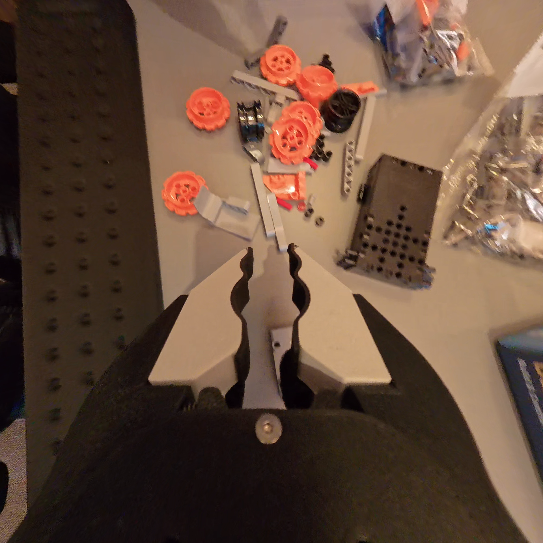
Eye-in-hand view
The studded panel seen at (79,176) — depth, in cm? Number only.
18.8
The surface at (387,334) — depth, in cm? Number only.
7.7
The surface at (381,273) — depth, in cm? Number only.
18.5
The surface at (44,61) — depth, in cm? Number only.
19.9
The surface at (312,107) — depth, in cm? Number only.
21.1
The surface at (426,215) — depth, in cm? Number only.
19.3
